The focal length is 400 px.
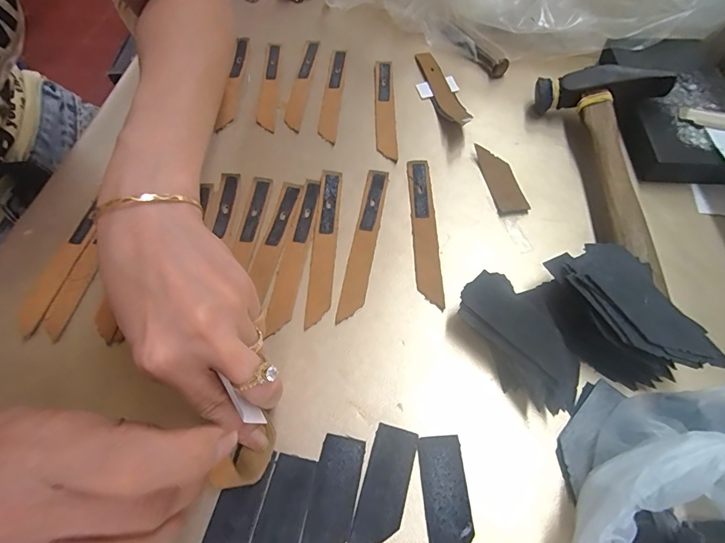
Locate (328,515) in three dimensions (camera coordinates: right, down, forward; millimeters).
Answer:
(-17, 124, 202)

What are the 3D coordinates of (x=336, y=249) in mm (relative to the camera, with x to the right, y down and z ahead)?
(-18, -16, 281)

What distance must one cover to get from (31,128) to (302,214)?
10.76 inches

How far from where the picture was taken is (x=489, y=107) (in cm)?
35.3

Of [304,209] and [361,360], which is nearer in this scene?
[361,360]

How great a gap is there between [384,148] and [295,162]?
0.073m

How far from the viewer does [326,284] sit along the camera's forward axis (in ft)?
0.876

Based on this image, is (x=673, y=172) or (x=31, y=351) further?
(x=673, y=172)

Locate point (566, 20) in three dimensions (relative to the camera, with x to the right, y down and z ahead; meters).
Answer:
(0.177, -0.219, 0.345)

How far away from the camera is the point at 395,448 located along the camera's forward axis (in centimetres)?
21.7

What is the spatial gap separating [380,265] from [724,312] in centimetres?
22.3

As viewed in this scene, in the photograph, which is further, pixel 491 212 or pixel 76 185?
pixel 76 185

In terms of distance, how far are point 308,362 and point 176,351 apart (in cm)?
9.0

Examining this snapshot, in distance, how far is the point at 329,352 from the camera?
0.246 meters

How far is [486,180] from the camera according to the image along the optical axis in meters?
0.309

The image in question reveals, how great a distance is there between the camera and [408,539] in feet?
0.642

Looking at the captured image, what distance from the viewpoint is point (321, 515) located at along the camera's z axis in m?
0.202

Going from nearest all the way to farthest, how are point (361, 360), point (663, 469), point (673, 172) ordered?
point (663, 469)
point (361, 360)
point (673, 172)

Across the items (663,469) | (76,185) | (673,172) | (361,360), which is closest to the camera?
(663,469)

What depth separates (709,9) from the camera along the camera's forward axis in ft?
1.175

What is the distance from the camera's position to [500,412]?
0.225m

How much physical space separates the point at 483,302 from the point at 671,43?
0.315m

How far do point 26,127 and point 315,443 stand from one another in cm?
37.6
